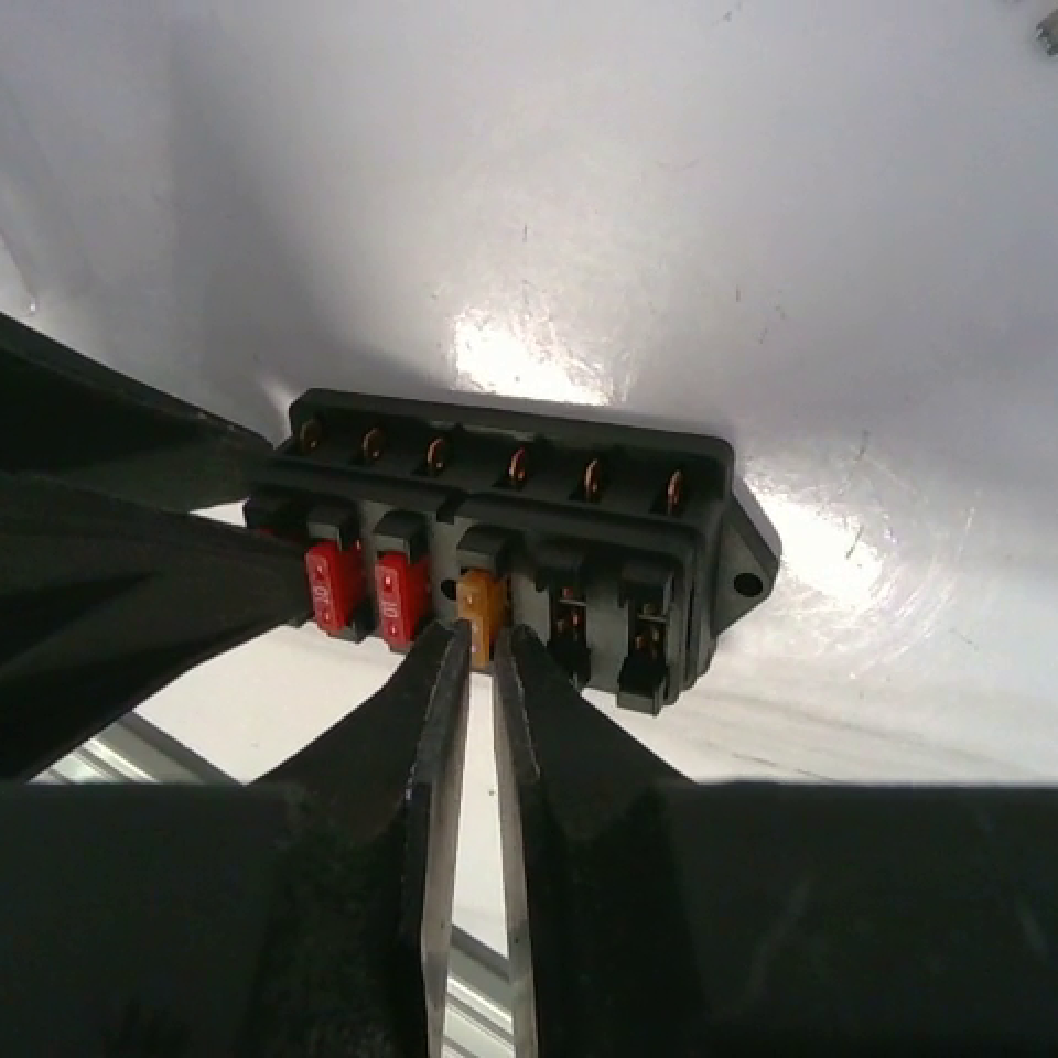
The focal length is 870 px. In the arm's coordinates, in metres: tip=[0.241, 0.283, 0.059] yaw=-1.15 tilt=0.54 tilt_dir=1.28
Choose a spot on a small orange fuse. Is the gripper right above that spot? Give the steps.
Small orange fuse: at (481, 596)
Going straight down, the gripper lands at: (492, 602)
Gap right in the image ≈ -0.003 m
Gap up in the image ≈ 0.001 m
Image right, in the arm's axes = (cos(yaw), sin(yaw)) = (cos(-1.15), sin(-1.15)) = (0.408, -0.913)
Image up, in the arm's axes = (-sin(yaw), cos(yaw)) = (0.913, 0.408)
Move = gap right · image right + gap up · image up = -0.003 · (0.408, -0.913) + 0.001 · (0.913, 0.408) = (0.000, 0.003) m
Goal = tip + move = (0.241, 0.283) + (0.000, 0.003) = (0.241, 0.286) m
Distance to move = √(0.000² + 0.003²) = 0.003 m
Lined up (within 0.02 m)? 0.003 < 0.02, so yes
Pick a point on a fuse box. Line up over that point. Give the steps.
Fuse box: at (594, 534)
Going straight down, the gripper lands at: (492, 602)
Gap right in the image ≈ 0.016 m
Gap up in the image ≈ 0.015 m
Image right, in the arm's axes = (cos(yaw), sin(yaw)) = (cos(-1.15), sin(-1.15)) = (0.408, -0.913)
Image up, in the arm's axes = (-sin(yaw), cos(yaw)) = (0.913, 0.408)
Move = gap right · image right + gap up · image up = 0.016 · (0.408, -0.913) + 0.015 · (0.913, 0.408) = (0.020, -0.008) m
Goal = tip + move = (0.241, 0.283) + (0.020, -0.008) = (0.261, 0.275) m
Distance to move = √(0.020² + (-0.008)²) = 0.022 m
Lined up before the move (within 0.02 m)? 0.022 ≥ 0.02, so no
